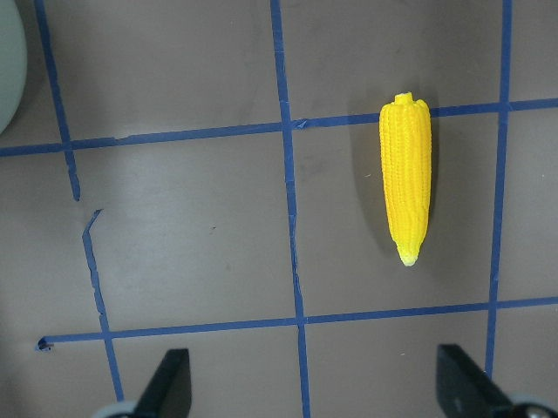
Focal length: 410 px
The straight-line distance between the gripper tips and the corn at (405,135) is 29.5 cm.
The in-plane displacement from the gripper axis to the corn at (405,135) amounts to 10.9 cm right and 10.6 cm up.
